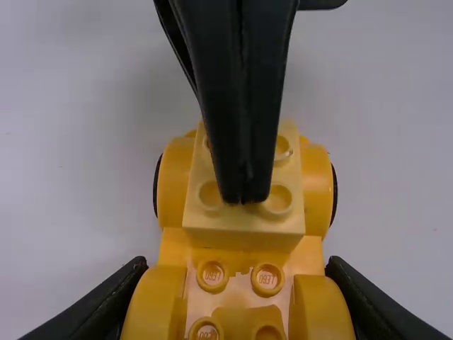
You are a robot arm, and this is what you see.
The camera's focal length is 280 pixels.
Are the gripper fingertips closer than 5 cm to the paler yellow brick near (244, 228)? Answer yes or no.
yes
